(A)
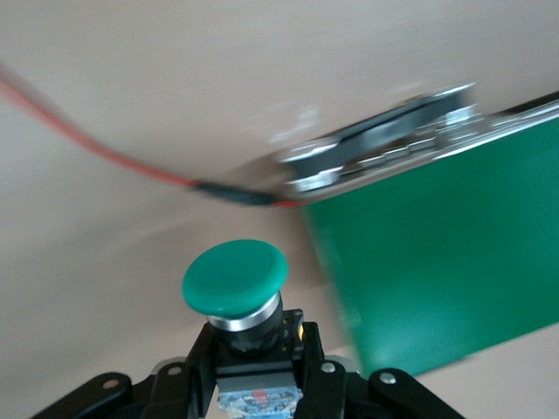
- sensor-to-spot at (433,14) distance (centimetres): 22.1
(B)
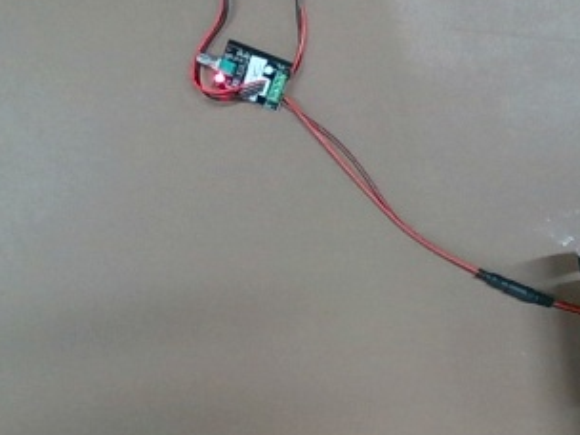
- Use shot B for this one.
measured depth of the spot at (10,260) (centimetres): 57.5
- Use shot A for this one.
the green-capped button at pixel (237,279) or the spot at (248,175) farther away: spot at (248,175)
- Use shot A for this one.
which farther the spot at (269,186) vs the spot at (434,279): spot at (269,186)
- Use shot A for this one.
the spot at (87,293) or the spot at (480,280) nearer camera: spot at (480,280)
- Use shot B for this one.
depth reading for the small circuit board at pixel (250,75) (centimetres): 53.2
